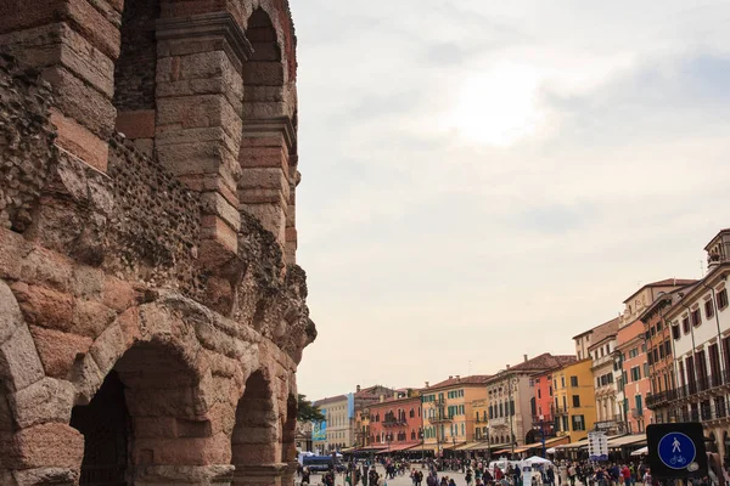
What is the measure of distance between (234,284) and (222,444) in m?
1.46

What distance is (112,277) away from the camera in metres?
6.02

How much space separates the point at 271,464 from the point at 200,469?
2.68 meters

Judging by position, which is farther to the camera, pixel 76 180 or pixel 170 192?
pixel 170 192

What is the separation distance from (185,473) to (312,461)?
4416cm

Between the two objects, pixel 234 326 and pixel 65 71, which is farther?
pixel 234 326

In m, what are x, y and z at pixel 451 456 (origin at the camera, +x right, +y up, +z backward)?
(7.74, -19.01, -77.00)

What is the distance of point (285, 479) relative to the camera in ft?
41.4

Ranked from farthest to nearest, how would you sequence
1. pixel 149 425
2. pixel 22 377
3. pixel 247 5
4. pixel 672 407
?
1. pixel 672 407
2. pixel 247 5
3. pixel 149 425
4. pixel 22 377

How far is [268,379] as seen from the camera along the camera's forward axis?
9836mm

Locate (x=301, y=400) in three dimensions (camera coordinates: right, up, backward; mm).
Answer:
(-3183, -7850, -43094)

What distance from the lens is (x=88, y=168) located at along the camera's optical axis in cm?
557

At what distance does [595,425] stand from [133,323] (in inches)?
2166

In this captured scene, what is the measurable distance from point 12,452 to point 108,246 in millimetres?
1633

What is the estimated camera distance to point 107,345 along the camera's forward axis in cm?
585

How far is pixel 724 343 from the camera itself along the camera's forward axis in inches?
1373

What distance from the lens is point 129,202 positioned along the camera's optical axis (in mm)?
6348

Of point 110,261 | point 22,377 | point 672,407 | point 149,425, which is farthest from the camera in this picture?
point 672,407

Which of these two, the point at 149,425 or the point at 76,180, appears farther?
the point at 149,425

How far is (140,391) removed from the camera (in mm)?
7508

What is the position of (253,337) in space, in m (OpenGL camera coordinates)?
(-1.15, -0.98, -8.97)

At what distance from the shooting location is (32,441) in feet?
16.1

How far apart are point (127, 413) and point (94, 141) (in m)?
2.89
